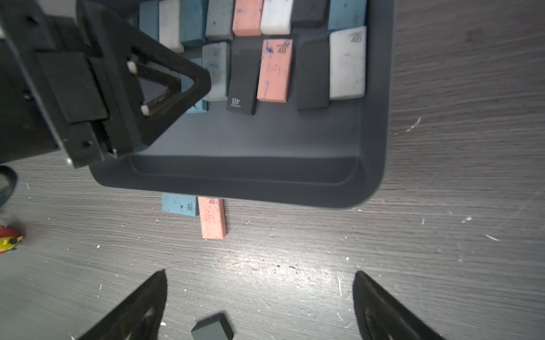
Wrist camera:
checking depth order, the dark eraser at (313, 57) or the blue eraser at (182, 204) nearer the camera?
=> Pretty sure it's the dark eraser.
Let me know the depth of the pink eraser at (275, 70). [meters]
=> Estimated at 0.157m.
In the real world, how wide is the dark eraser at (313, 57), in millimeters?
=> About 26mm across.
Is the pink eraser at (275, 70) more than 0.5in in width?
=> Yes
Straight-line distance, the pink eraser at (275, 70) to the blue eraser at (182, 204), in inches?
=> Estimated: 6.0in.
